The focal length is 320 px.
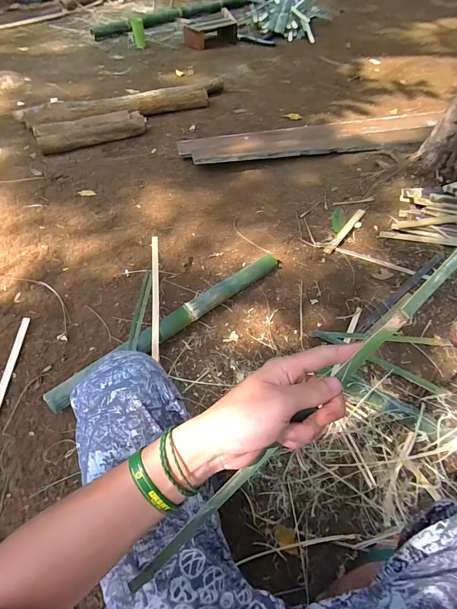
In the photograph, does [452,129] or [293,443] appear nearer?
[293,443]

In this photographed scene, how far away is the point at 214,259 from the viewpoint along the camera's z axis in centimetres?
113.5

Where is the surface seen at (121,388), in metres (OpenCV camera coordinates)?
(-0.125, 0.098, 0.379)

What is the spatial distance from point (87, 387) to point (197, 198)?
1079 mm

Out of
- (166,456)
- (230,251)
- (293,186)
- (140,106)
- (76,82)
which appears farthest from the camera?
(76,82)

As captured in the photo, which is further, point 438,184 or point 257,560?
point 438,184

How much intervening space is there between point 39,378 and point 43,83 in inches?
79.01

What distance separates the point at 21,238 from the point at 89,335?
53.2cm

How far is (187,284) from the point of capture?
1054 millimetres

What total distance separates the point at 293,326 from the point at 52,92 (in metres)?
2.05

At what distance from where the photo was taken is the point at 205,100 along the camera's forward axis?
5.817ft

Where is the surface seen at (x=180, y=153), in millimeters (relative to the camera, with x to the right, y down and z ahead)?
(-219, -694, 1488)

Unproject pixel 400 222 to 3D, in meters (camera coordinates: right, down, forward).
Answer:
(0.610, -0.291, 1.145)

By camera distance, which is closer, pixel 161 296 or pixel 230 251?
pixel 161 296

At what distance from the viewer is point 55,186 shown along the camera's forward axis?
1.35 metres

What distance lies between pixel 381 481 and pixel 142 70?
2.58 meters

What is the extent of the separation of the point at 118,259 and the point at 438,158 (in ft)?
3.90

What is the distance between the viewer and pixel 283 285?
1052 mm

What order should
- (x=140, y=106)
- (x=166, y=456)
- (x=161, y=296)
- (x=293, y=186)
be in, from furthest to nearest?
(x=140, y=106) → (x=293, y=186) → (x=161, y=296) → (x=166, y=456)

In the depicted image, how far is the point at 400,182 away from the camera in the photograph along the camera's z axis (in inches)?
46.96

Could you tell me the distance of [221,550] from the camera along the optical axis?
1.431ft

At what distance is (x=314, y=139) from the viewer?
1.55 metres

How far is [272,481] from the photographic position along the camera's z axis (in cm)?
72.0
